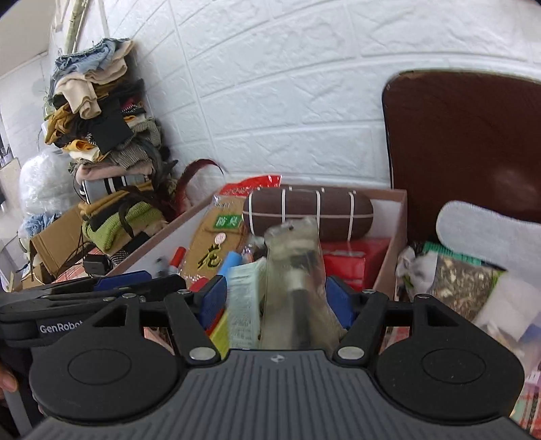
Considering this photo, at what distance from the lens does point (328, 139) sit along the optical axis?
310 millimetres

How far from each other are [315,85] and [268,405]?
31.3 centimetres

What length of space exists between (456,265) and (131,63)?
2.429ft

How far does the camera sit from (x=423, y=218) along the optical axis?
26.7cm

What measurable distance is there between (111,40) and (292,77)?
18.47 inches

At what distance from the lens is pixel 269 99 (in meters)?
0.326

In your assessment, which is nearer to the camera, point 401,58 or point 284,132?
point 401,58

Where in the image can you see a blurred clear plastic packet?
(296, 270)

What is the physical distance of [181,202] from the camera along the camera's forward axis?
0.509 metres

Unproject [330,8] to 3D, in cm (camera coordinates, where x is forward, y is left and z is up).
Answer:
(20.3, -5.8, 23.2)

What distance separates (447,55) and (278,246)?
0.838ft

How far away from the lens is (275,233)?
0.250m

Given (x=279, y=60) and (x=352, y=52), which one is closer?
(x=352, y=52)

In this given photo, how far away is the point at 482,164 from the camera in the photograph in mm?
189

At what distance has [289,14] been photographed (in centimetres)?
23.2

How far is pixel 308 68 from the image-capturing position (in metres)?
0.267

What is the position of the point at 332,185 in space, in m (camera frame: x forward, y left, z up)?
(0.325, -0.072, 0.043)

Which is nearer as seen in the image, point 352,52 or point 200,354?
point 200,354
